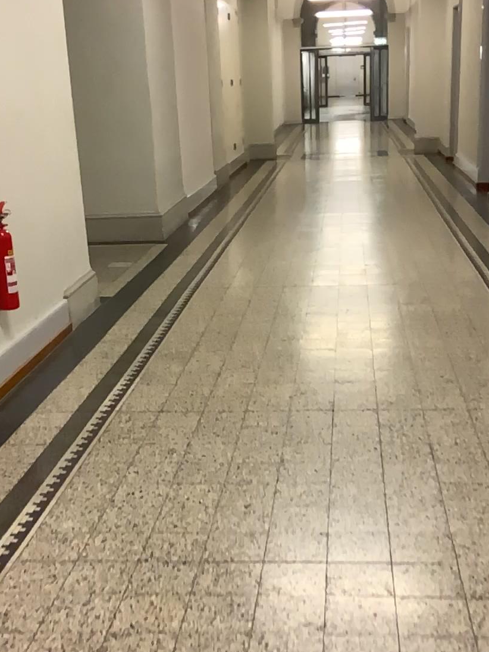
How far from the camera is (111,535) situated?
318 centimetres

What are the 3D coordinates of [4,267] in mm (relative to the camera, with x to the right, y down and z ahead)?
(-1185, -285, 4724)

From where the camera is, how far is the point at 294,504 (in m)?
3.36

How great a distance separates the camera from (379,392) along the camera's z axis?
14.6 ft

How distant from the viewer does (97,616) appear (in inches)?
106

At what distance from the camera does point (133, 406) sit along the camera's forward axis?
4433 millimetres

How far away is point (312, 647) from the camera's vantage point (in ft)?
8.17

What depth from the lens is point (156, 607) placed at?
2.73m

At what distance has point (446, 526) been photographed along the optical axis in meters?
3.13

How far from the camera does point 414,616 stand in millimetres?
2611

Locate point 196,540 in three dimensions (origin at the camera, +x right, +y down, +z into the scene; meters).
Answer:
(-0.16, 0.71, 3.13)
